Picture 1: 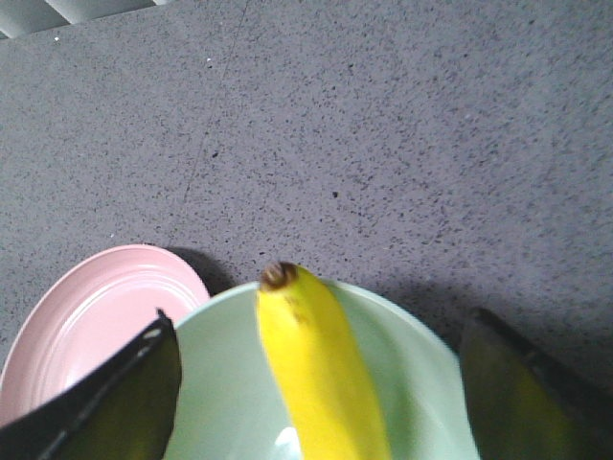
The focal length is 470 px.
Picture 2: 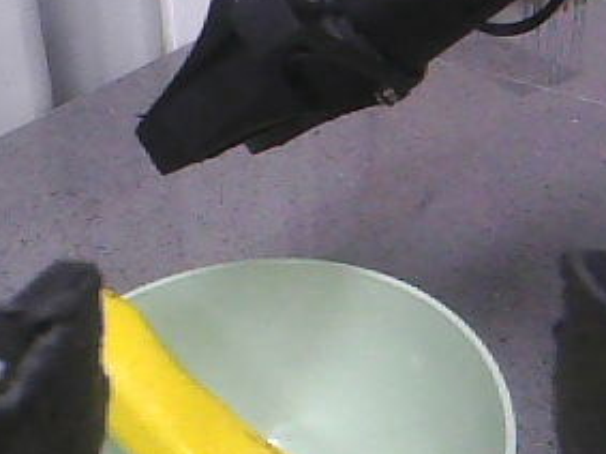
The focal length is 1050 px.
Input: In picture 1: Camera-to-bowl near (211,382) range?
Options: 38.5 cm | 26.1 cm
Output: 26.1 cm
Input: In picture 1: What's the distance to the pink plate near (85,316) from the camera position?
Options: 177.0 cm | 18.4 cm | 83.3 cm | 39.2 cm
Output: 39.2 cm
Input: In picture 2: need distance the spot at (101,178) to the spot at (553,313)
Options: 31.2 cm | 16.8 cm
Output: 31.2 cm
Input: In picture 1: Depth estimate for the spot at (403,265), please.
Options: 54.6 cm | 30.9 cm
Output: 30.9 cm
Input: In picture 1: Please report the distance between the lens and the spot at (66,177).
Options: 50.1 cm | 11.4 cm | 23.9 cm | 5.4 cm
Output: 50.1 cm
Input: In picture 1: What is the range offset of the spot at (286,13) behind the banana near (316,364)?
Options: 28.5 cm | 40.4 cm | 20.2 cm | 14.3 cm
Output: 28.5 cm
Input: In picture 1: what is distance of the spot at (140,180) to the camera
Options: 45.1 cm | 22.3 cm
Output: 45.1 cm
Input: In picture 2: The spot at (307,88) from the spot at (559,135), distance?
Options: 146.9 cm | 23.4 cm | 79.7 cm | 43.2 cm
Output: 43.2 cm
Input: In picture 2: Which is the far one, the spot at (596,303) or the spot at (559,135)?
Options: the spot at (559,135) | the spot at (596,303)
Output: the spot at (559,135)
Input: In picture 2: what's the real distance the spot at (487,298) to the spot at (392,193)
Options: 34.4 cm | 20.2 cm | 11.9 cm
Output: 11.9 cm
